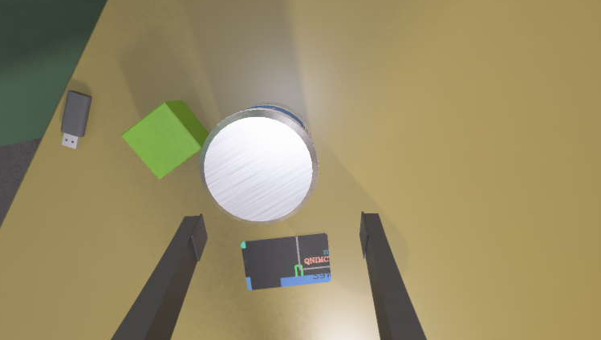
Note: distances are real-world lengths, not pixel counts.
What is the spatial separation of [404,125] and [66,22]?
32.47 inches

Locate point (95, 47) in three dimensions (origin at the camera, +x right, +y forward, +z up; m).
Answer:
(-0.173, 0.298, 0.104)

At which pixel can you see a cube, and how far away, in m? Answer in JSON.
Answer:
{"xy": [167, 137], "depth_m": 0.273}

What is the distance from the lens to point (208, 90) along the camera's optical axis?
12.10 inches

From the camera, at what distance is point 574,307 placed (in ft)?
1.20

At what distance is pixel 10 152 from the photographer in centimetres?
95.4

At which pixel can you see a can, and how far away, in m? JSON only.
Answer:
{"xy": [260, 164], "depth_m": 0.211}

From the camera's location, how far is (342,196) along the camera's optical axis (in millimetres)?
332

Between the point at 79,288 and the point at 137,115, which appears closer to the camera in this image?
the point at 137,115

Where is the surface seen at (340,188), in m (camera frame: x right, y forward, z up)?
(0.039, 0.330, -0.018)

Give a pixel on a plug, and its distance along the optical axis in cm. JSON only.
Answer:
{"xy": [75, 118], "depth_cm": 30.4}

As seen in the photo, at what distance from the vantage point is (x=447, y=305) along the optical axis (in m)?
0.36

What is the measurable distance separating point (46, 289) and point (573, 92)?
542mm

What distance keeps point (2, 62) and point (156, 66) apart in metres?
0.61

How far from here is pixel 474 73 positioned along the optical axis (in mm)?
305

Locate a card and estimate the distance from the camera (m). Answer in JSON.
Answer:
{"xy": [286, 261], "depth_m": 0.347}

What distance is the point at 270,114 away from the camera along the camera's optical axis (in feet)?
0.68

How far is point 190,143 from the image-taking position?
0.899 ft

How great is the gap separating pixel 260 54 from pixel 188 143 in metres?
0.10
